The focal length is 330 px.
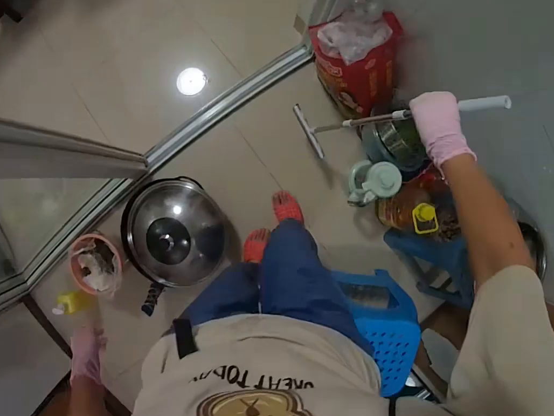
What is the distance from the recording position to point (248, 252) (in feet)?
4.184

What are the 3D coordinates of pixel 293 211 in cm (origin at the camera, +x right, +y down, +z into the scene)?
(6.2, 1.2, 125.4)

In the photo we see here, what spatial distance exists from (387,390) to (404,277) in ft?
1.884

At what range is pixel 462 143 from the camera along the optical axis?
0.436m

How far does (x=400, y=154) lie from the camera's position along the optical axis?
1.043m

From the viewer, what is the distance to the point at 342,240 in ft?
4.502

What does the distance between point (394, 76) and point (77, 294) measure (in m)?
1.409

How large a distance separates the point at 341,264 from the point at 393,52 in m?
0.889

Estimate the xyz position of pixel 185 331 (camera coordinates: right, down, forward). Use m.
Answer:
(-0.123, 0.162, 0.409)

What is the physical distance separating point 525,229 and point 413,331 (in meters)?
0.483

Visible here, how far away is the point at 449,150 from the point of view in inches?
17.12

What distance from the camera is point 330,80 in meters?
1.036

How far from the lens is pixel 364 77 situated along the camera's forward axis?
961 mm

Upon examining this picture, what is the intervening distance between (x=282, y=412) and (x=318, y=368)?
11.9 cm

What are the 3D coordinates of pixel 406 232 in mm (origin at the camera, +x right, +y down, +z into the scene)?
(522, 93, 1264)

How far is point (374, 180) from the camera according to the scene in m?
1.018

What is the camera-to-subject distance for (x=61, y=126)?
5.870 ft
